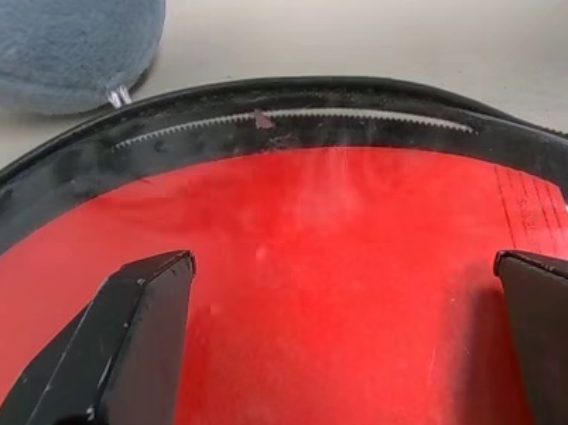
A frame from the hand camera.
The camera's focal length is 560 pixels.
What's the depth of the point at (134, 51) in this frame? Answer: That's 17.3 cm.
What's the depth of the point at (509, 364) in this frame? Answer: That's 9.6 cm.
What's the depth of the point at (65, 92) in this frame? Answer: That's 16.8 cm.
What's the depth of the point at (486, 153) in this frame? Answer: That's 12.9 cm.
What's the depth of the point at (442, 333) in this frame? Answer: That's 10.3 cm.
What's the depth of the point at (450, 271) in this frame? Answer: That's 11.1 cm.
